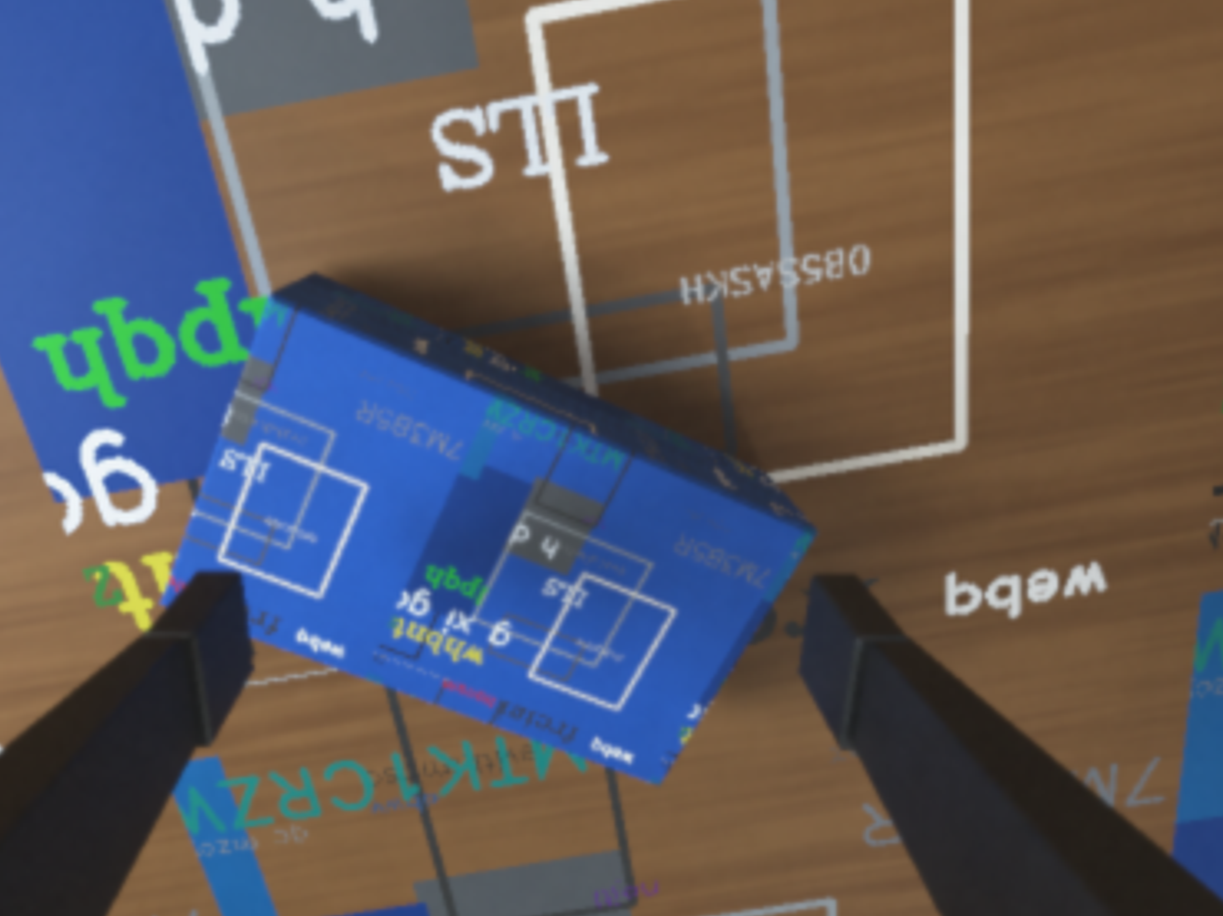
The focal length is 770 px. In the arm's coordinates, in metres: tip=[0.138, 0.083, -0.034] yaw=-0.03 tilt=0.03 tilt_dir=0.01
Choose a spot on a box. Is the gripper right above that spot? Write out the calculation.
Box: at (484, 530)
Where the gripper would land: (523, 543)
Offset right in the picture ≈ -0.006 m
Offset up in the picture ≈ 0.003 m
Picture right, in the arm's axes = (cos(yaw), sin(yaw)) = (cos(-0.03), sin(-0.03)) = (1.000, -0.030)
Picture up, in the arm's axes = (-sin(yaw), cos(yaw)) = (0.030, 1.000)
Move = offset right × picture right + offset up × picture up = -0.006 × (1.000, -0.030) + 0.003 × (0.030, 1.000) = (-0.006, 0.003) m
Target = tip + move = (0.138, 0.083) + (-0.006, 0.003) = (0.132, 0.086) m
Distance to move = √((-0.006)² + 0.003²) = 0.007 m
Lined up (within 0.02 m)? 0.007 < 0.02, so yes
